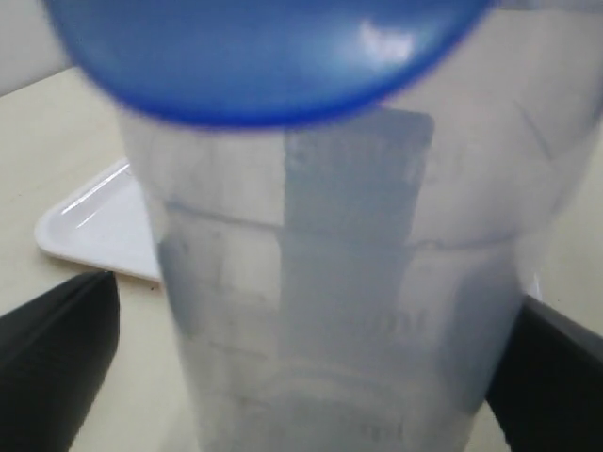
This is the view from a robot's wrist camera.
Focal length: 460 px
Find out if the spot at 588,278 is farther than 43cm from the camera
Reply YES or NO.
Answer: NO.
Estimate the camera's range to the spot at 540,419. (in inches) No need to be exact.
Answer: 3
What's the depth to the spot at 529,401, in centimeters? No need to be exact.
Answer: 9
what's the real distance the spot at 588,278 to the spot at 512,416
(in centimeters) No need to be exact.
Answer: 17
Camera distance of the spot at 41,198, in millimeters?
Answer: 300
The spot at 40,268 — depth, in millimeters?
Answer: 241
